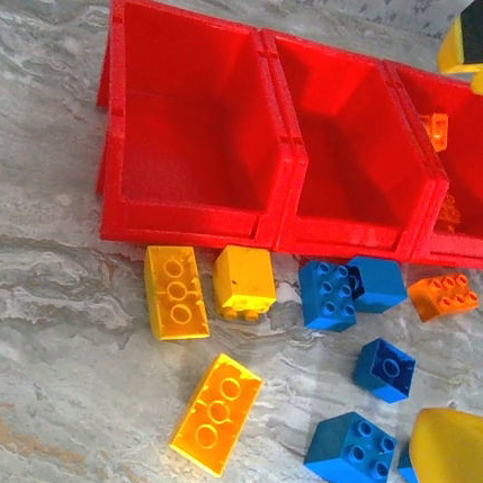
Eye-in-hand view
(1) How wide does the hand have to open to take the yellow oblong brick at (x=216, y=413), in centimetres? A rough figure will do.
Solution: approximately 3 centimetres
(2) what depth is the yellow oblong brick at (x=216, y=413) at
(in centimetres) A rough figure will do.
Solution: approximately 26 centimetres
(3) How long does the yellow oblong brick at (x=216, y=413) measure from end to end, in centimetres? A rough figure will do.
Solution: approximately 6 centimetres
